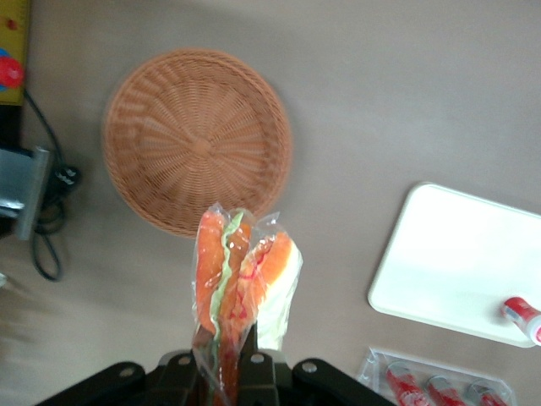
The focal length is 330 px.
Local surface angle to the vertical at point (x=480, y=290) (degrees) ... 90 deg
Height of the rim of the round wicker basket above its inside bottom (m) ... 0.042 m
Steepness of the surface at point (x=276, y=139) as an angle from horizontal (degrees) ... 53 deg
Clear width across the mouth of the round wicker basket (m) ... 0.273 m
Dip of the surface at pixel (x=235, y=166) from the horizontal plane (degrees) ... 0 deg
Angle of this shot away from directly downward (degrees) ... 14 deg
